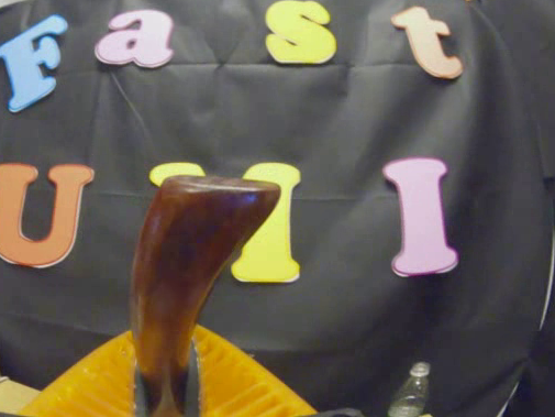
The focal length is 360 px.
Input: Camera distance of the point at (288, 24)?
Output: about 0.905 metres
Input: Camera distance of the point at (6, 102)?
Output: about 0.770 metres
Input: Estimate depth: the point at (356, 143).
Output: about 0.860 metres
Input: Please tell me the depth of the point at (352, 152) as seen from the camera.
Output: about 0.858 metres
